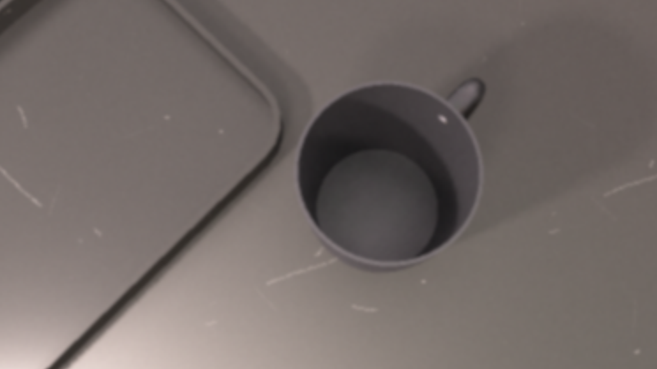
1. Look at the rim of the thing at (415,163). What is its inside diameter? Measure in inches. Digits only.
2.8
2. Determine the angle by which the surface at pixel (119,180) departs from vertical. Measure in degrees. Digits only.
90
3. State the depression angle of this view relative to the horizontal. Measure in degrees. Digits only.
79
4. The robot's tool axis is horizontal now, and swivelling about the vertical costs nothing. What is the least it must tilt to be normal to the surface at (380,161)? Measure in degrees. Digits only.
90
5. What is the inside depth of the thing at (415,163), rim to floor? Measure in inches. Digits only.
3.6
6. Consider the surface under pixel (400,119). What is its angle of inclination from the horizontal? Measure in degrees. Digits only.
88
